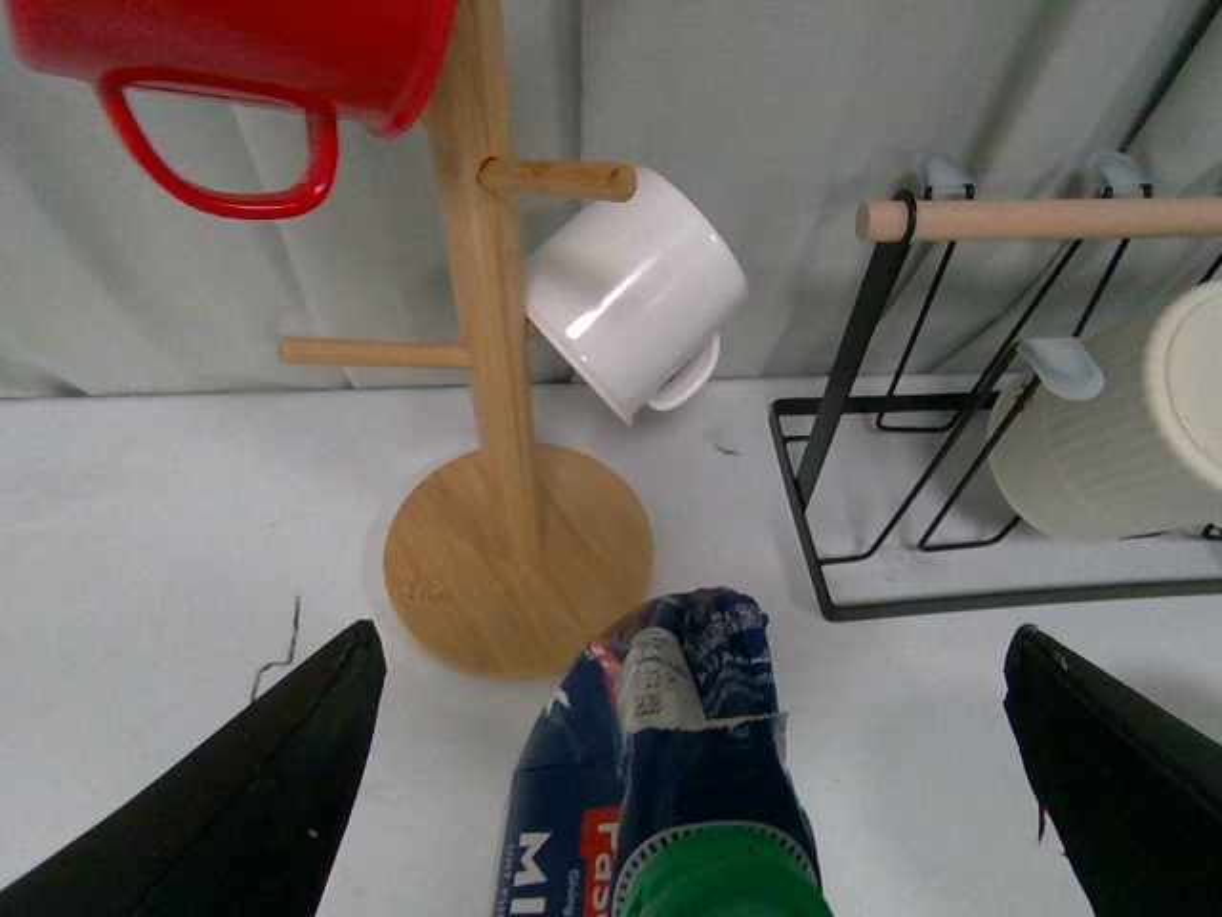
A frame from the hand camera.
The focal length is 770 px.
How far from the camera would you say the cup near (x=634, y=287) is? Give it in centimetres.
Roughly 25.1 cm from the viewpoint.
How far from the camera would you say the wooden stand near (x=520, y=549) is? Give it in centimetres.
Roughly 34.0 cm from the viewpoint.
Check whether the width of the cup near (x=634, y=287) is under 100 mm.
yes
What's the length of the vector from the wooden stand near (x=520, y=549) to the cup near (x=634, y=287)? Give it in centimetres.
About 13.9 cm, straight-line.
